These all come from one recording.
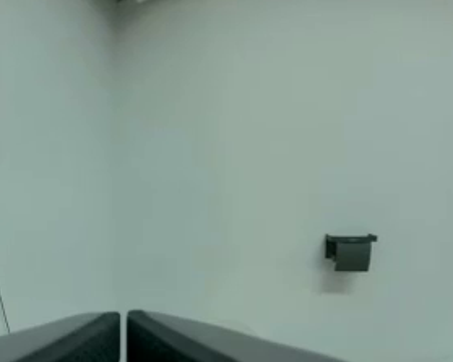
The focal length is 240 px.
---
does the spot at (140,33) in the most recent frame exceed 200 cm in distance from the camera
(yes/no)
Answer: no
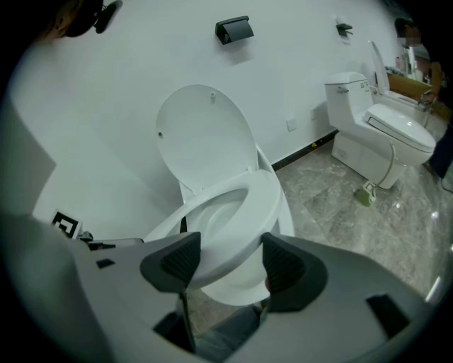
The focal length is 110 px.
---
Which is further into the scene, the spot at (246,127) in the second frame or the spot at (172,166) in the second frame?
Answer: spot at (172,166) in the second frame
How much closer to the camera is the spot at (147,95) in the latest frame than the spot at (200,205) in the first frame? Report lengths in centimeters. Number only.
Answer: 69.2
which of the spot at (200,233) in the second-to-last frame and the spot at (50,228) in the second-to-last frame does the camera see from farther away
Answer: spot at (200,233) in the second-to-last frame
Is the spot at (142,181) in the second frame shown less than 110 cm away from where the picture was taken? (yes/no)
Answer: yes
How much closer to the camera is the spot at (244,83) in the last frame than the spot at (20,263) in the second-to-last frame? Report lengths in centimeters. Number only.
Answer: 11.0
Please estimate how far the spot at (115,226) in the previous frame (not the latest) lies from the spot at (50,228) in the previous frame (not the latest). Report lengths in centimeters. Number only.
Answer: 42.8
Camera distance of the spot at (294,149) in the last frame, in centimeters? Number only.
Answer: 82.9
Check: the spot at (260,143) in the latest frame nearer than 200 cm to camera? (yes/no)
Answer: yes
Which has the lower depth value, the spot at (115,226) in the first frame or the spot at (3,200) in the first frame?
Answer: spot at (3,200) in the first frame
